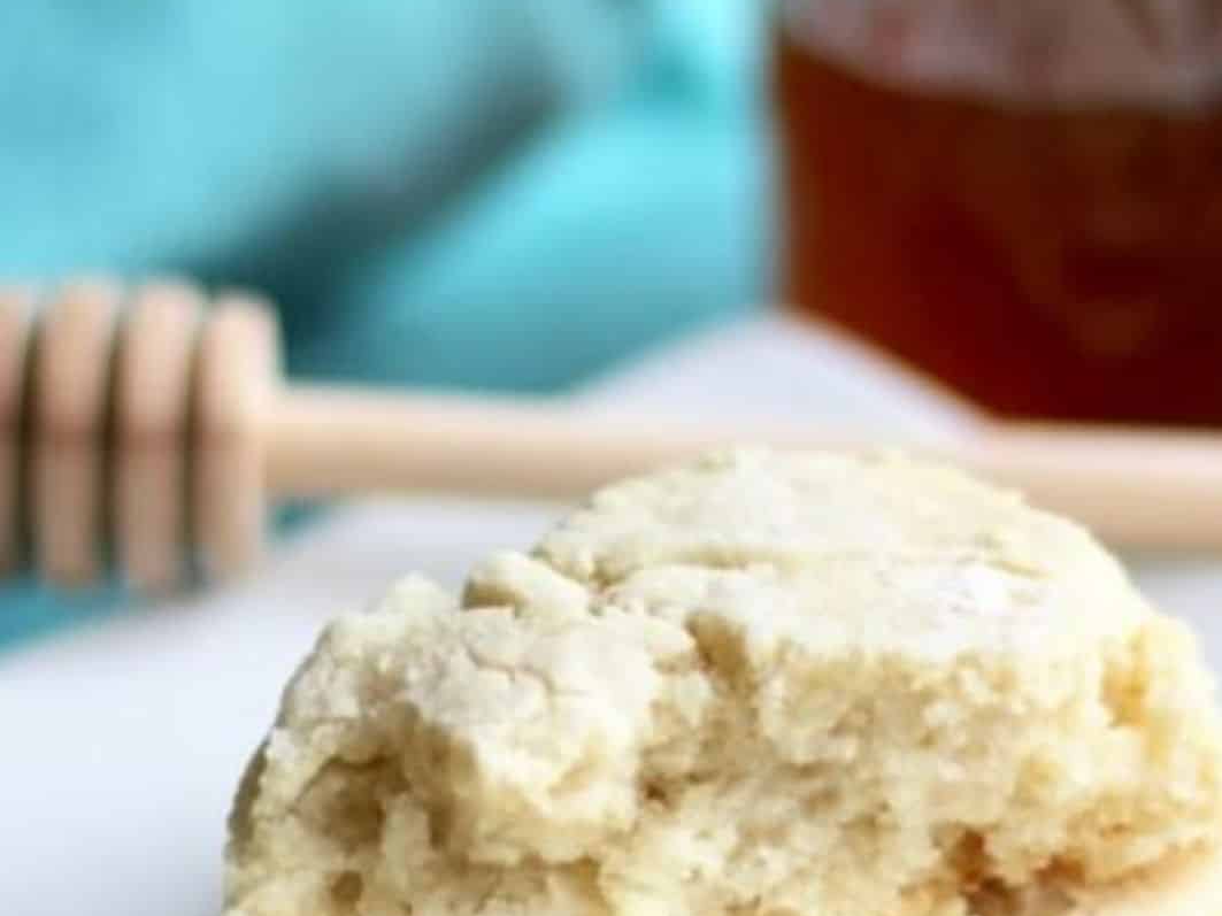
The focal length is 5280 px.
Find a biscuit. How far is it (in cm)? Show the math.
Position in the image: (714, 749)
Edges: (235, 857), (1185, 643)
Size in pixels = √((1185 − 235)² + (857 − 643)²) = 974 px
Actual size ≈ 5.8 cm
Depth = focal length × actual size / size in pixels = 5280 × 5.8 / 974 = 31.4 cm
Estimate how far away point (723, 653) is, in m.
0.31
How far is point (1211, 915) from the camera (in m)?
0.33
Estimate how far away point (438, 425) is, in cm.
40.2
